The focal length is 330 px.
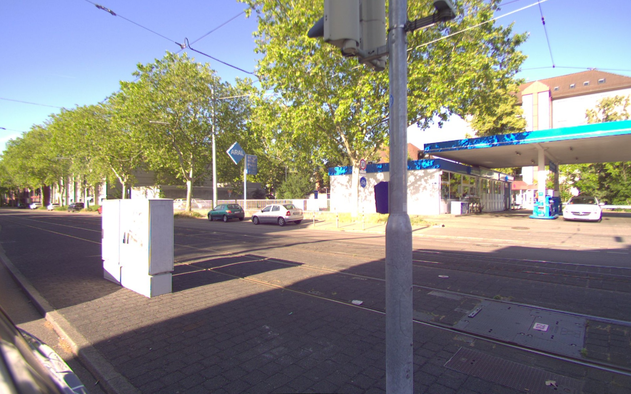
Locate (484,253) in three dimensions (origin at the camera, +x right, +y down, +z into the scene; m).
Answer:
(4.44, 1.43, 8.36)

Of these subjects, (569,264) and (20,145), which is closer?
(569,264)

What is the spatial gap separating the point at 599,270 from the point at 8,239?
18856mm

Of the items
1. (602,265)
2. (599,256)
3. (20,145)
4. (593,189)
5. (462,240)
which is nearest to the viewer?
(602,265)

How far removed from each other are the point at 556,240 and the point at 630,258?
485 centimetres

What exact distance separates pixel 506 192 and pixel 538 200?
9.23 metres

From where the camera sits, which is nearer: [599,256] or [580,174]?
[599,256]

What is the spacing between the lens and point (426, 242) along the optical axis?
11.7 meters

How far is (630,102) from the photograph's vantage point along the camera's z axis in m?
41.1

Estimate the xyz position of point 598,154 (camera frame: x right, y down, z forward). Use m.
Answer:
(21.69, -3.01, 24.69)

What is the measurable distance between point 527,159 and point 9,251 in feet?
106

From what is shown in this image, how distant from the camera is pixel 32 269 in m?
6.92

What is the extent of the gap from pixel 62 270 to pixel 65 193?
90.6m

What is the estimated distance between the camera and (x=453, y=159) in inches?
1050

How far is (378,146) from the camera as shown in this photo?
19706 mm

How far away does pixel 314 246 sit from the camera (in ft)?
32.0

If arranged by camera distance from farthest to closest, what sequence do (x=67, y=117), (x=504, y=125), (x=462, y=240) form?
(x=504, y=125) > (x=67, y=117) > (x=462, y=240)

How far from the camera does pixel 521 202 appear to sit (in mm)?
47785

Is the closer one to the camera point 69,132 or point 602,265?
point 602,265

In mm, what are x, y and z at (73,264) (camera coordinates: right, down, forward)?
(-5322, 1505, 7351)

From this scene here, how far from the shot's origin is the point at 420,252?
8.46 metres

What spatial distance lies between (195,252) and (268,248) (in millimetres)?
2022

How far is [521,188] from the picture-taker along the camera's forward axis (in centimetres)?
4773
